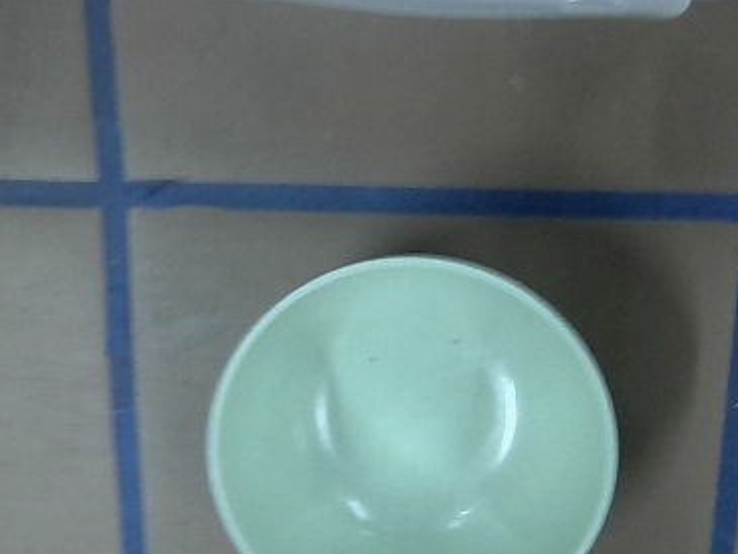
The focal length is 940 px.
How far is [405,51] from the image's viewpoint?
1.097 feet

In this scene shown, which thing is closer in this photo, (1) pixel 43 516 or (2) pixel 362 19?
(2) pixel 362 19

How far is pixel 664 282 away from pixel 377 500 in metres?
0.136

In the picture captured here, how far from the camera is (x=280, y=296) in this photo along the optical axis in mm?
359

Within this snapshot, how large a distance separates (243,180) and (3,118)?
90 mm

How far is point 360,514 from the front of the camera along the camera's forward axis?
35.3 cm

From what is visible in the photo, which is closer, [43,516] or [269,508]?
[269,508]

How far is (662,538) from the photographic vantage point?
35.4 cm

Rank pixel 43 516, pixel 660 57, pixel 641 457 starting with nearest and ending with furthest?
pixel 660 57 < pixel 641 457 < pixel 43 516

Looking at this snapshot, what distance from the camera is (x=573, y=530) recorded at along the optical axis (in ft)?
1.015

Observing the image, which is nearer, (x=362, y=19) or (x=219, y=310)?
(x=362, y=19)

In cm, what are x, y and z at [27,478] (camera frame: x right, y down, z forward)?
(-13.6, 8.1, 38.8)

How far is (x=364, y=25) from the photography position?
1.098 feet

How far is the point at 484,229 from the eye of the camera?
0.342 metres

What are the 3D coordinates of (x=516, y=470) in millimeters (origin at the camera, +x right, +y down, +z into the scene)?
(55, 72, 342)

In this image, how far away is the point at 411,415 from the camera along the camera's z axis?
1.156 feet

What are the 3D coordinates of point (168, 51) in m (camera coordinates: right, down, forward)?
(-0.070, -0.079, 0.347)

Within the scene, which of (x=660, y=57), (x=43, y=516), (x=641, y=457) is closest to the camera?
(x=660, y=57)

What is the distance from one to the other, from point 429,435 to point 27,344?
0.159 meters

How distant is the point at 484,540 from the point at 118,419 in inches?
5.93

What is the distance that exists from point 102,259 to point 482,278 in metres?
0.152

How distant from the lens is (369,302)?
1.123 ft
